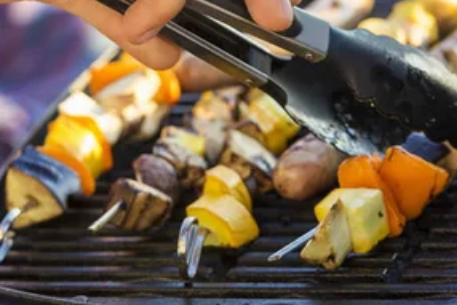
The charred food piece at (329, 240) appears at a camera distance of 25.4 inches.
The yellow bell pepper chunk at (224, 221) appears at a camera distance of 26.6 inches.
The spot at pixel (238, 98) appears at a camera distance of 31.4 inches.
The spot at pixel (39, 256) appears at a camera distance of 27.4 inches.
